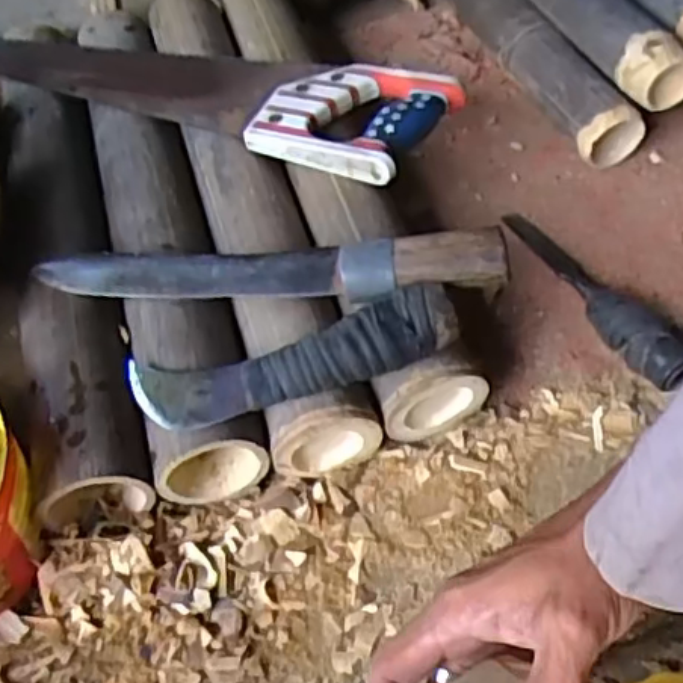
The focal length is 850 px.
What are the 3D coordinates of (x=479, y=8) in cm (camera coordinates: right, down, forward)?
(13.8, -33.1, 82.6)

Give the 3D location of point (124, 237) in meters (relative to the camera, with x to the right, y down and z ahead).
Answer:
(-0.162, -0.077, 0.635)

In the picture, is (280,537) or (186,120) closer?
(280,537)

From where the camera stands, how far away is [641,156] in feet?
2.390

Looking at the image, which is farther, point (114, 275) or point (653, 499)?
point (114, 275)

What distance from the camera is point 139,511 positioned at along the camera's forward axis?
21.84 inches

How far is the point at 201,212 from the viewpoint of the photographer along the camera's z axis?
0.654 m

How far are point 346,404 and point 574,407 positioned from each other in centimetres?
17.3

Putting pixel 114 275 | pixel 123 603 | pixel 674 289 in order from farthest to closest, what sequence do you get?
1. pixel 674 289
2. pixel 114 275
3. pixel 123 603

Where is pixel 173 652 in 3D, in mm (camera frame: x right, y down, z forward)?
(-99, 181, 514)

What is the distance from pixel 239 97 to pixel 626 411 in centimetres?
39.2

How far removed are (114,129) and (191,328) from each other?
0.769ft

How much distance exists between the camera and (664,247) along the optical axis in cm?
67.4

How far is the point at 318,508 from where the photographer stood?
56.6 cm

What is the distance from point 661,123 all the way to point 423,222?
0.236 meters

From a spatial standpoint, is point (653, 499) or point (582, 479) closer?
point (653, 499)

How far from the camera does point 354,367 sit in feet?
1.711

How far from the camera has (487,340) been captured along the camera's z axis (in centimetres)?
64.0

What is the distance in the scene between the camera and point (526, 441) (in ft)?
1.946

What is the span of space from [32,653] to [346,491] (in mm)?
212

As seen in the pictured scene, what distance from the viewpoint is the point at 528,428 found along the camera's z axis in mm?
597

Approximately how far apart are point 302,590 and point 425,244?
0.230 metres

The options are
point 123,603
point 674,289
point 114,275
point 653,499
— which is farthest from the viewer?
point 674,289
